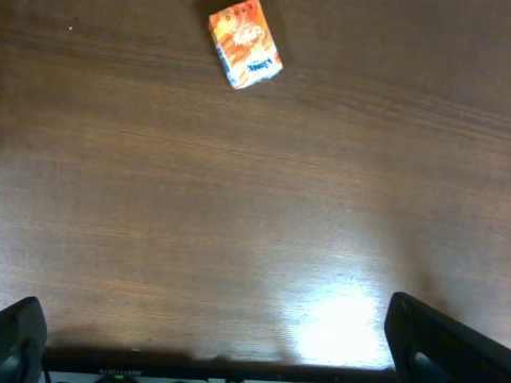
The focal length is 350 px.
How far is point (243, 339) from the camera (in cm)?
41.4
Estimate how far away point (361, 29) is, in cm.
38.7
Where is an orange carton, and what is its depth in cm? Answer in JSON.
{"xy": [240, 30], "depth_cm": 34.0}
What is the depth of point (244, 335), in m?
0.41
